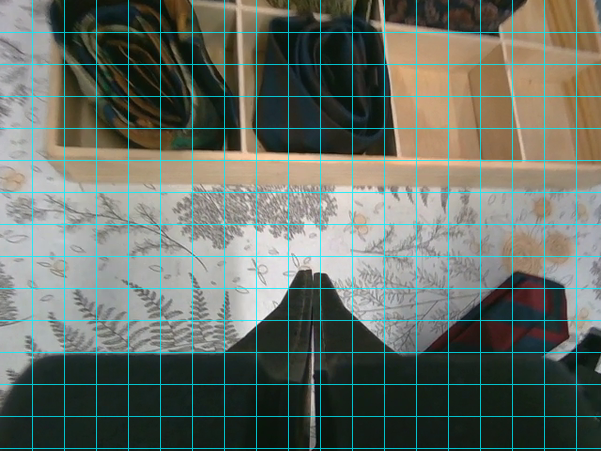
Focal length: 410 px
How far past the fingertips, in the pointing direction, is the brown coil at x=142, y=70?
16.3 cm
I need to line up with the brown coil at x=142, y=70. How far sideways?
left by 11.3 cm
